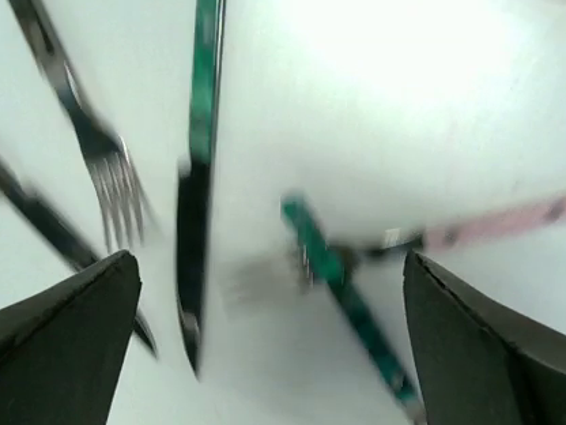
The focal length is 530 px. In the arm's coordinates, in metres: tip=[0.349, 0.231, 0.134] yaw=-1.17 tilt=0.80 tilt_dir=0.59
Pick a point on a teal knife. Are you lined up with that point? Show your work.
Teal knife: pixel (204, 143)
Spot straight below the gripper: (324, 213)
Error right in the image ≈ -0.060 m
Error up in the image ≈ 0.033 m
Image right, in the arm's axes = (cos(yaw), sin(yaw)) = (cos(-1.17), sin(-1.17)) = (0.390, -0.921)
Image up, in the arm's axes = (-sin(yaw), cos(yaw)) = (0.921, 0.390)
Move = error right × image right + error up × image up = -0.060 × (0.390, -0.921) + 0.033 × (0.921, 0.390) = (0.007, 0.068) m
Goal = tip + move = (0.349, 0.231) + (0.007, 0.068) = (0.356, 0.299) m
Length of the move = √(0.007² + 0.068²) = 0.068 m
Lined up (within 0.02 m)? 0.068 ≥ 0.02, so no
